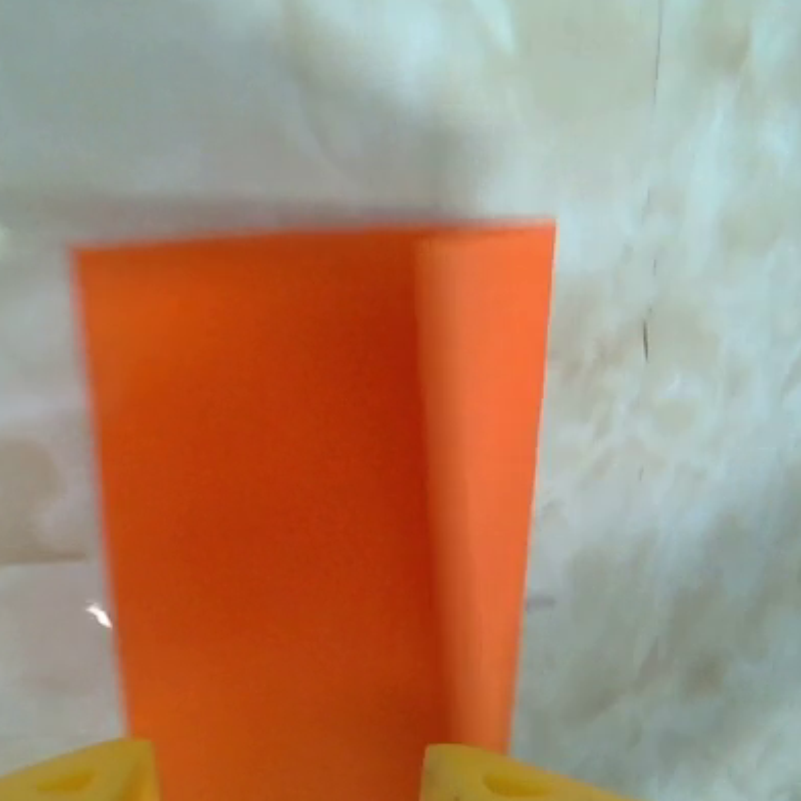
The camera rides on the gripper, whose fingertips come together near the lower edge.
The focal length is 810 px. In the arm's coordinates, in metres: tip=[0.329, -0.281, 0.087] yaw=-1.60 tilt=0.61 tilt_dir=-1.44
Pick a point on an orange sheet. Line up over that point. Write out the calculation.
Orange sheet: pixel (319, 397)
Spot straight below the gripper: (70, 558)
Error right in the image ≈ 0.052 m
Error up in the image ≈ 0.025 m
Image right, in the arm's axes = (cos(yaw), sin(yaw)) = (cos(-1.60), sin(-1.60)) = (-0.029, -1.000)
Image up, in the arm's axes = (-sin(yaw), cos(yaw)) = (1.000, -0.029)
Move = error right × image right + error up × image up = 0.052 × (-0.029, -1.000) + 0.025 × (1.000, -0.029) = (0.023, -0.053) m
Goal = tip + move = (0.329, -0.281) + (0.023, -0.053) = (0.352, -0.334) m
Length of the move = √(0.023² + (-0.053)²) = 0.058 m
Lined up before the move (within 0.02 m)? 0.058 ≥ 0.02, so no
